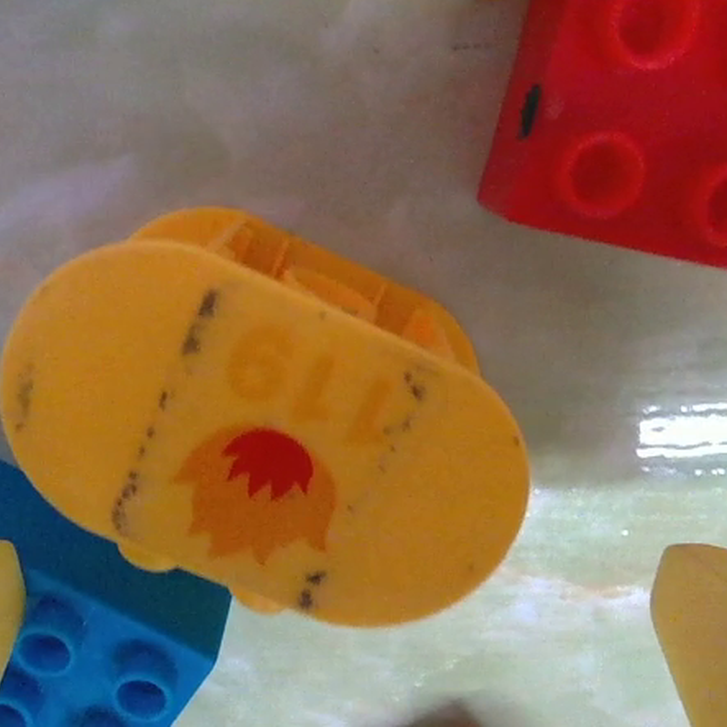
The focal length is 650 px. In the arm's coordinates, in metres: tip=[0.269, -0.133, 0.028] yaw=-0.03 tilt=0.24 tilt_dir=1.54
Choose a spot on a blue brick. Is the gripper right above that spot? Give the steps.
Blue brick: at (115, 617)
Going straight down, the gripper lands at: (335, 534)
Error right in the image ≈ -0.034 m
Error up in the image ≈ -0.014 m
Image right, in the arm's axes = (cos(yaw), sin(yaw)) = (cos(-0.03), sin(-0.03)) = (1.000, -0.030)
Image up, in the arm's axes = (-sin(yaw), cos(yaw)) = (0.030, 1.000)
Move = error right × image right + error up × image up = -0.034 × (1.000, -0.030) + (-0.014) × (0.030, 1.000) = (-0.034, -0.013) m
New position = tip + move = (0.269, -0.133) + (-0.034, -0.013) = (0.235, -0.146) m
Distance to move = √((-0.034)² + (-0.013)²) = 0.036 m
Lined up (within 0.02 m)? 0.036 ≥ 0.02, so no
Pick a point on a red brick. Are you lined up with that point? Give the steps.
Red brick: at (698, 120)
Going straight down, the gripper lands at: (335, 534)
Error right in the image ≈ 0.041 m
Error up in the image ≈ 0.058 m
Image right, in the arm's axes = (cos(yaw), sin(yaw)) = (cos(-0.03), sin(-0.03)) = (1.000, -0.030)
Image up, in the arm's axes = (-sin(yaw), cos(yaw)) = (0.030, 1.000)
Move = error right × image right + error up × image up = 0.041 × (1.000, -0.030) + 0.058 × (0.030, 1.000) = (0.043, 0.057) m
New position = tip + move = (0.269, -0.133) + (0.043, 0.057) = (0.312, -0.076) m
Distance to move = √(0.043² + 0.057²) = 0.071 m
Lined up (within 0.02 m)? 0.071 ≥ 0.02, so no
